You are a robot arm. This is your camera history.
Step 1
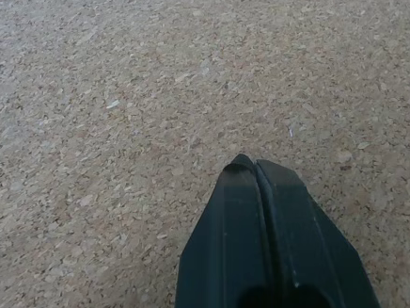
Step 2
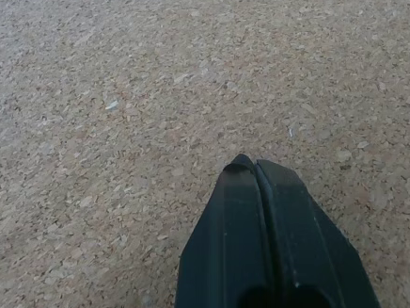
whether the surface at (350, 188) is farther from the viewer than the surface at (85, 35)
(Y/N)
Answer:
N
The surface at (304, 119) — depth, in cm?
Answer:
11.5 centimetres
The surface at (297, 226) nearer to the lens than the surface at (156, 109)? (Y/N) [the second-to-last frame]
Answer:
Y
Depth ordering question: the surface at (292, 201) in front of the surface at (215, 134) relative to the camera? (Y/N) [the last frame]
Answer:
Y
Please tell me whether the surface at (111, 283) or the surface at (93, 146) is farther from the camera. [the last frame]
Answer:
the surface at (93, 146)
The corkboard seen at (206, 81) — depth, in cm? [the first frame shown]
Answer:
13.0 centimetres
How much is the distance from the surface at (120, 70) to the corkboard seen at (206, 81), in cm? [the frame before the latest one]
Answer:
3.4 centimetres
